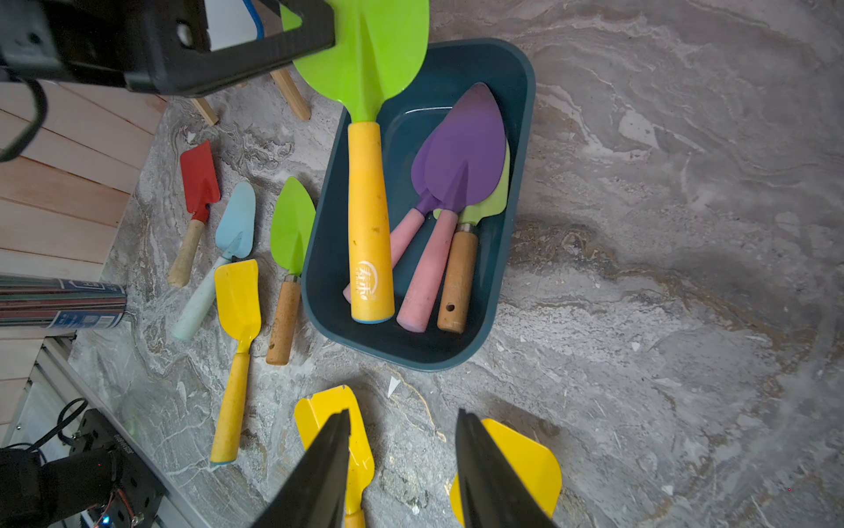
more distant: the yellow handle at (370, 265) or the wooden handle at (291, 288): wooden handle
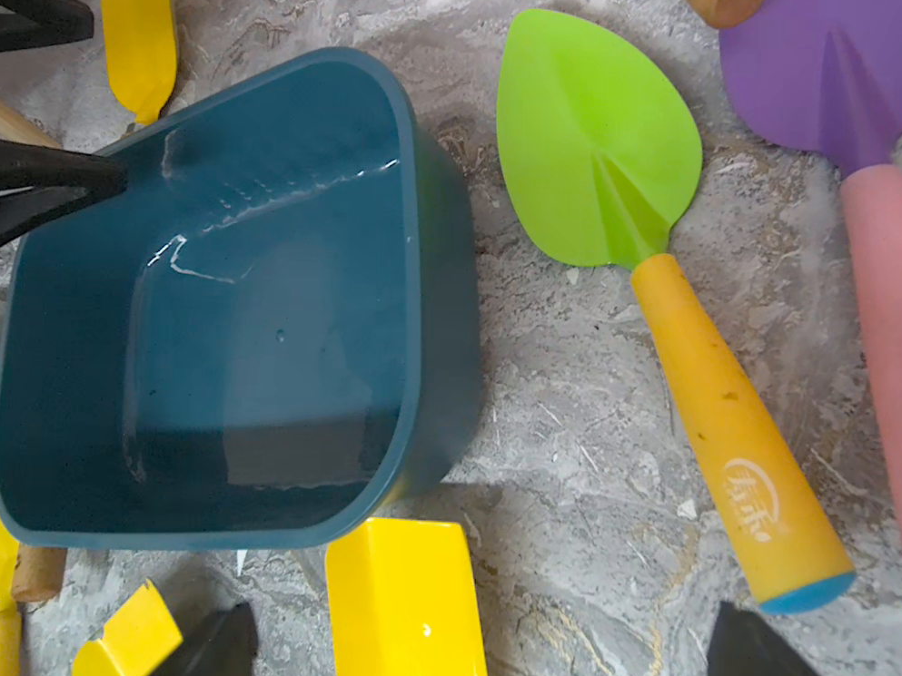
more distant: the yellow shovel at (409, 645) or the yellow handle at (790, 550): yellow shovel
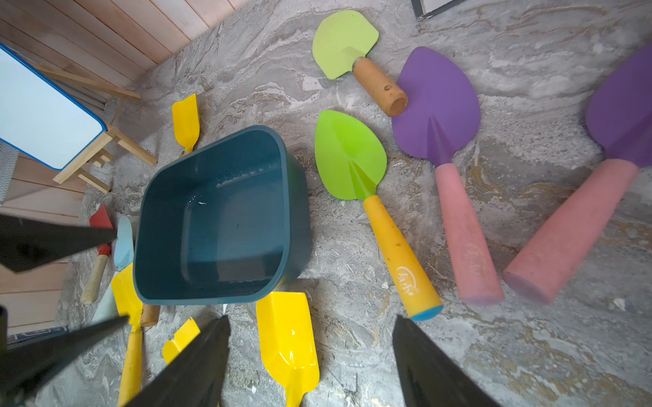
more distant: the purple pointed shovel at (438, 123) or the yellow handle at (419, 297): purple pointed shovel
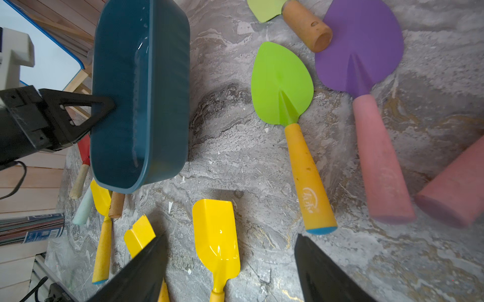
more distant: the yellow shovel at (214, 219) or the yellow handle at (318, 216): yellow shovel
